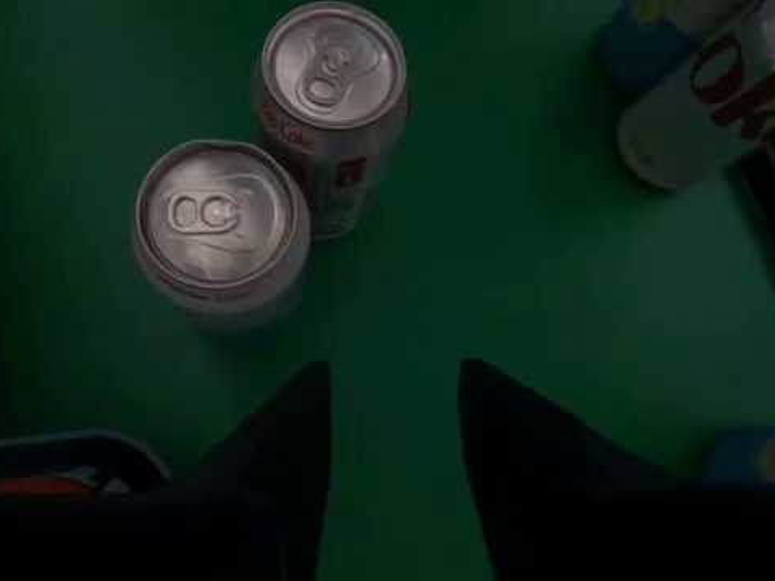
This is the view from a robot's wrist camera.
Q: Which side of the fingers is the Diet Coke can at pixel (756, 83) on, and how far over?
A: About 19.5 centimeters to the right.
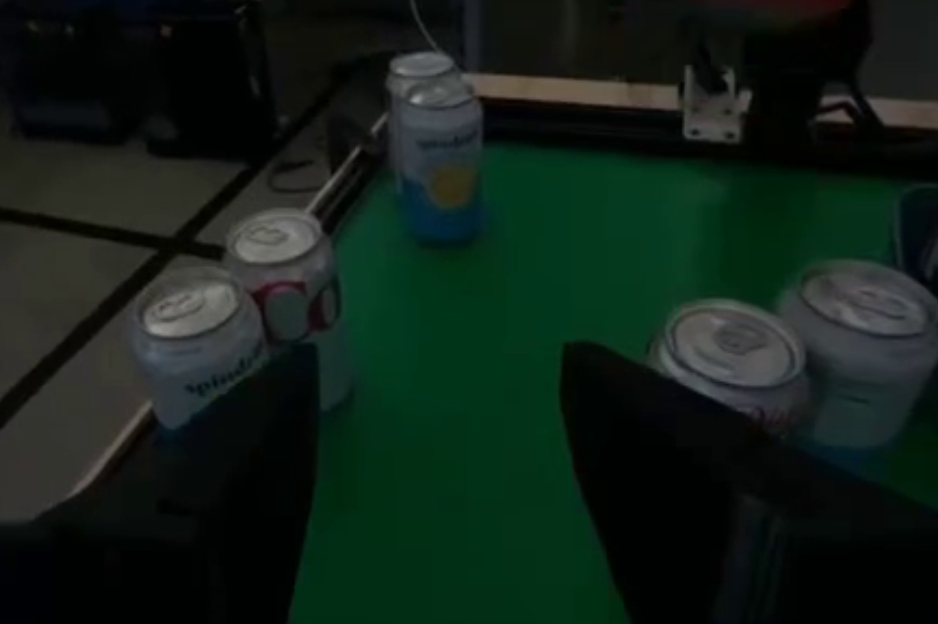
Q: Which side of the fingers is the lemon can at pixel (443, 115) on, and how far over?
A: About 4.4 centimeters to the right.
